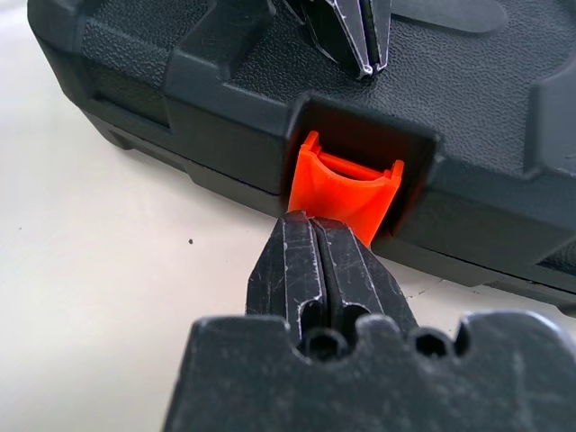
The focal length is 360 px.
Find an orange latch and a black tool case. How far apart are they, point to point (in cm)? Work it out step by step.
Orange latch: at (346, 193), depth ≈ 9.1 cm
Black tool case: at (468, 81), depth ≈ 9.9 cm
Offset in the image plane ≈ 4.8 cm
Depth offset = 9.9 − 9.1 = 0.8 cm
Distance = √(offset in the image plane² + depth offset²) = √(4.8² + 0.8²) = 4.9 cm
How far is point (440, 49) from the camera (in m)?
0.104
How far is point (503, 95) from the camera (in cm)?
9.7
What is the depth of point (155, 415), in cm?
11.2
